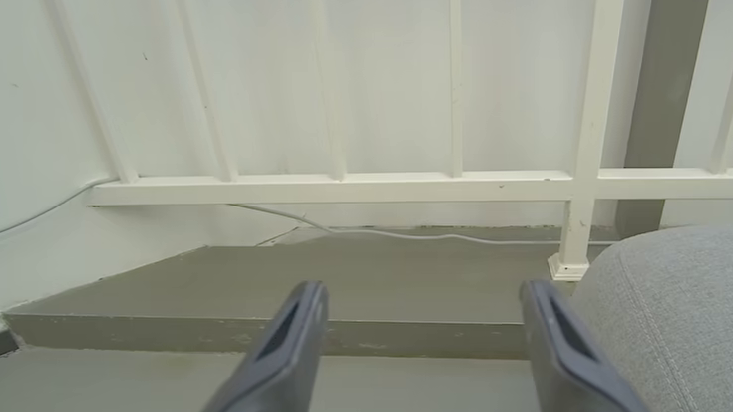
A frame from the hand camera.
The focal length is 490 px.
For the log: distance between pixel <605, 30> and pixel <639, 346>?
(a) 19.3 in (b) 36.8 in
(a)
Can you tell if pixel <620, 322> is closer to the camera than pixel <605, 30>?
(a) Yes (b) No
(a)
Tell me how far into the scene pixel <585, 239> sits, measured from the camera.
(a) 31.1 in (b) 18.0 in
(a)
